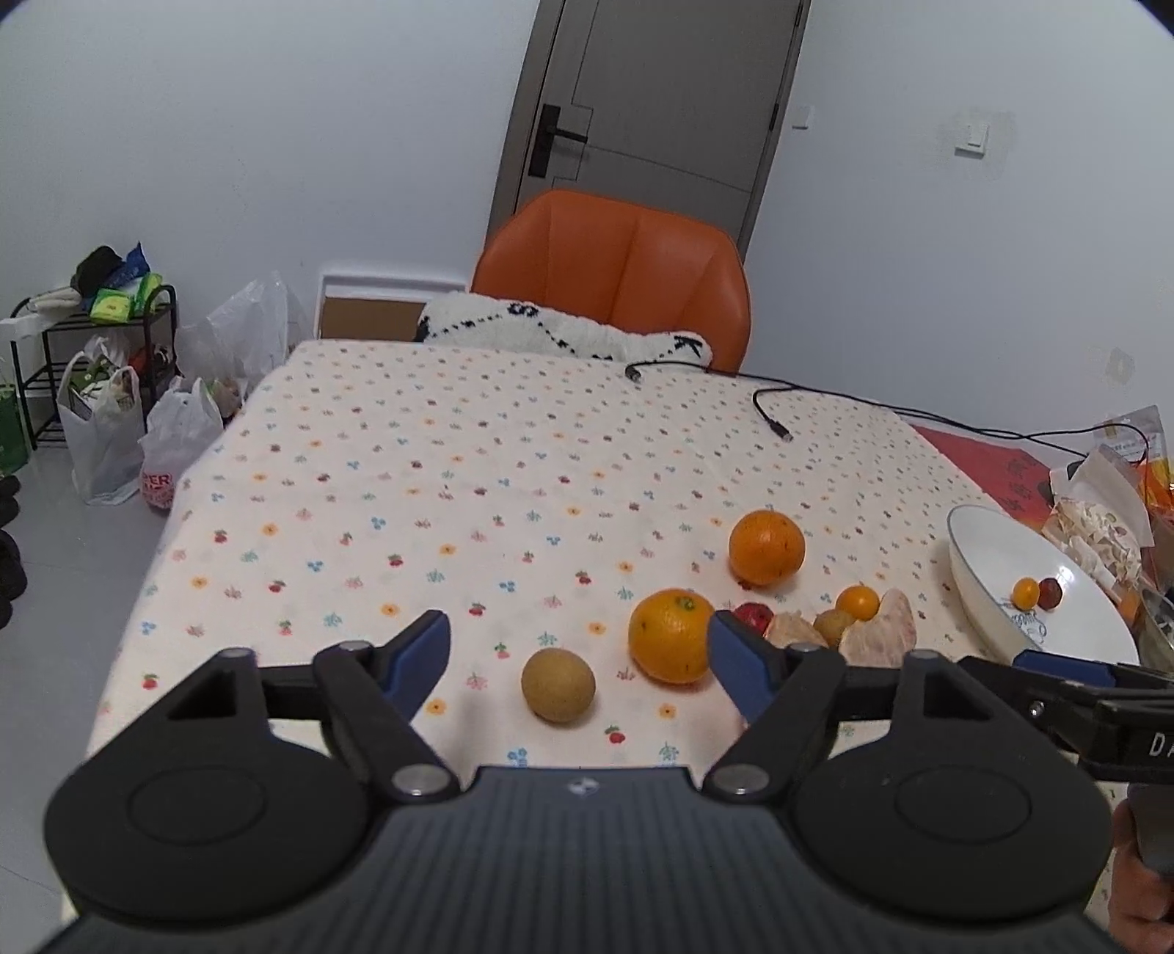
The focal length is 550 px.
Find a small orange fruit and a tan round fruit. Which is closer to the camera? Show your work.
Small orange fruit: at (768, 548), depth ≈ 26.7 cm
Tan round fruit: at (556, 680), depth ≈ 18.2 cm
Comparison: 18.2 < 26.7
Closer to the camera: tan round fruit
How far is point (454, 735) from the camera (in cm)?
17.5
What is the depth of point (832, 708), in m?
0.08
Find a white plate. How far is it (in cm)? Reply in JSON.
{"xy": [992, 548], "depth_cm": 35.4}
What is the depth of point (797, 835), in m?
0.05
